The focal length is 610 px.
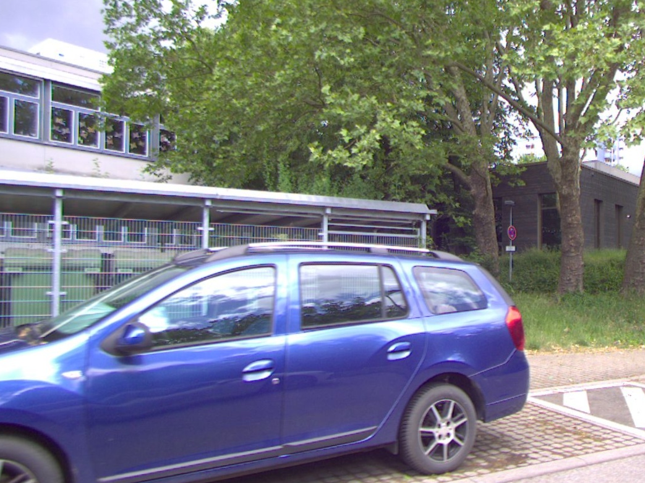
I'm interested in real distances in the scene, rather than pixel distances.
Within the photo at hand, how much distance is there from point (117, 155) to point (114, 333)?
2693cm

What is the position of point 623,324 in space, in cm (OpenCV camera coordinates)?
(566, 151, 1083)

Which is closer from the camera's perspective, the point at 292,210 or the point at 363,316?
the point at 363,316

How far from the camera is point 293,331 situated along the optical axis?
3.74 meters

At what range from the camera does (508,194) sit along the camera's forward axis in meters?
33.2

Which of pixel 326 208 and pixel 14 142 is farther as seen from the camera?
pixel 14 142

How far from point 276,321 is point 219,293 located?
49.5 inches

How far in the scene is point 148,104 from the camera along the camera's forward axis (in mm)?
20975

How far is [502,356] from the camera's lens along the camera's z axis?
14.8 feet

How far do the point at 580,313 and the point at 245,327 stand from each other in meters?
10.8

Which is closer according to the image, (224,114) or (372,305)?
(372,305)

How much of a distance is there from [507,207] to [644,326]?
17.0 meters

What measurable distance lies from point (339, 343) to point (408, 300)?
0.65 meters

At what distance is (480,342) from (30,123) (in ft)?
87.6

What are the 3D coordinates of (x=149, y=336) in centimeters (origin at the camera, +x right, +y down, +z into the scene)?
(-88, 48, 330)

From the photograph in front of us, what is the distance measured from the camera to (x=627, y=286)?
686 inches

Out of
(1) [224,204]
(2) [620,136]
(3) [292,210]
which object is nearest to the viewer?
(2) [620,136]

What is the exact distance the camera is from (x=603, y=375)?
23.4ft

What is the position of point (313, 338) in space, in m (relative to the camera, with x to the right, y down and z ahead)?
(-0.04, 0.58, 3.76)

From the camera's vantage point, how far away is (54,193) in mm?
9541

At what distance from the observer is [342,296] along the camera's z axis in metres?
5.15

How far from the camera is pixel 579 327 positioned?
10.1m

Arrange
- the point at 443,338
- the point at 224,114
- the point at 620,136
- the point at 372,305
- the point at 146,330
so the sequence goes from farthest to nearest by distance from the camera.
the point at 224,114
the point at 620,136
the point at 372,305
the point at 443,338
the point at 146,330
